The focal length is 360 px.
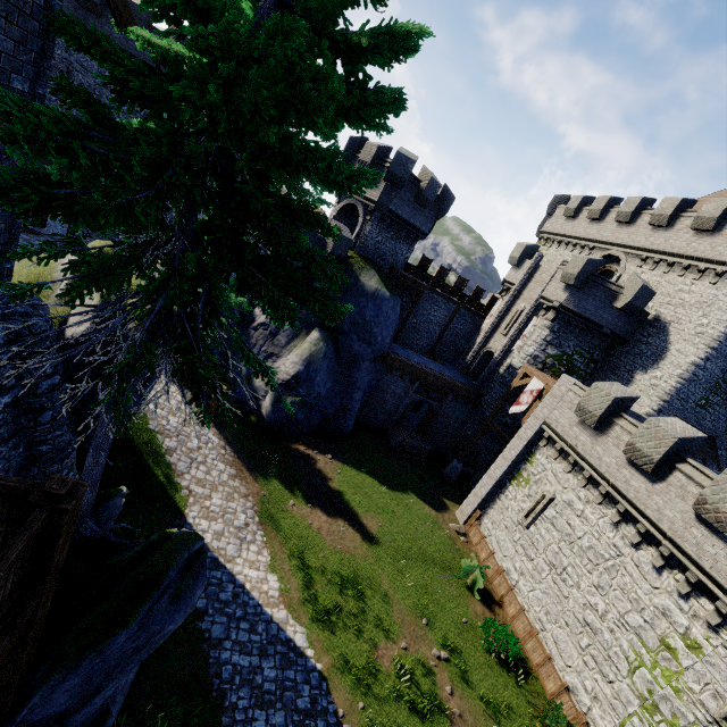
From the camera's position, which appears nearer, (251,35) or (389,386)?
(251,35)

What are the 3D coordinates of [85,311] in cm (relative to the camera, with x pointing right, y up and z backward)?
(-399, 74, -523)

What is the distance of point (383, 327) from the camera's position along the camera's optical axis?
81.8ft

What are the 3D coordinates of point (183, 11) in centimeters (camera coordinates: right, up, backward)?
(-202, 394, -408)

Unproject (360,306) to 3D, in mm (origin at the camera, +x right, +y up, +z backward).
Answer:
(-188, 3797, -24062)

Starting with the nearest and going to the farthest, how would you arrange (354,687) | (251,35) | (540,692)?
(251,35), (354,687), (540,692)

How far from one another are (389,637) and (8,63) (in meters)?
18.0

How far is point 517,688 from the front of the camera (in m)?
14.6

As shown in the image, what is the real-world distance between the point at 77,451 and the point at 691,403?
99.5ft

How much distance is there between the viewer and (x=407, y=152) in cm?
2280

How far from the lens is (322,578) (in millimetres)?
14641

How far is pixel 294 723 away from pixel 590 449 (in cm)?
1537

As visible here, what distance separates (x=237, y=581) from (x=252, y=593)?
2.24 feet

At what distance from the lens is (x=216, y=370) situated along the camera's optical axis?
15.7ft

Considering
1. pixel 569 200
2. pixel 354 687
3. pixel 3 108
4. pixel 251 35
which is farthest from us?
pixel 569 200

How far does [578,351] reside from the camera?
24.5m

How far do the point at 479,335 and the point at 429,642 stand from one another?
23348 millimetres

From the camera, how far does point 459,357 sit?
114 ft

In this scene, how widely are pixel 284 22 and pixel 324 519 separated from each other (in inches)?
700

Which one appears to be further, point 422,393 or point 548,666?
point 422,393

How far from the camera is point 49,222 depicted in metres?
30.7

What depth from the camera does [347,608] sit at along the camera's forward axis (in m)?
14.1
